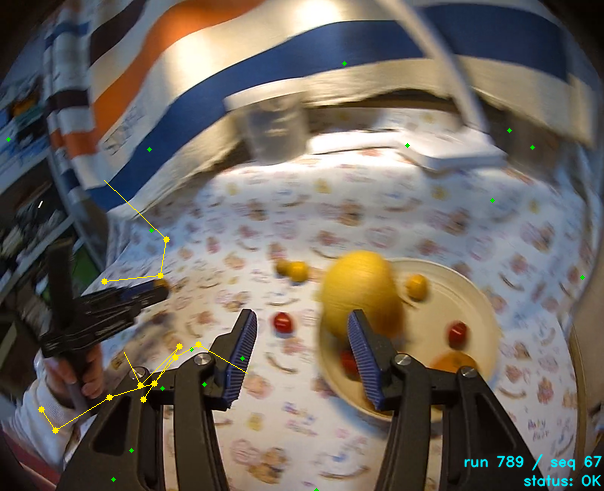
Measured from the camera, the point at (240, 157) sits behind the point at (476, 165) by 149 mm.
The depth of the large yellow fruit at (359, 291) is 172 mm.
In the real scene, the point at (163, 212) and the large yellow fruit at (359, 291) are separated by 422 mm, point to point.
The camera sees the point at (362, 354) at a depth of 89 mm.
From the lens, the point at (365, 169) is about 231 mm away.
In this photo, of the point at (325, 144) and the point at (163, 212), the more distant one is the point at (163, 212).
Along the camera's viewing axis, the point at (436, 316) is 217 mm out.
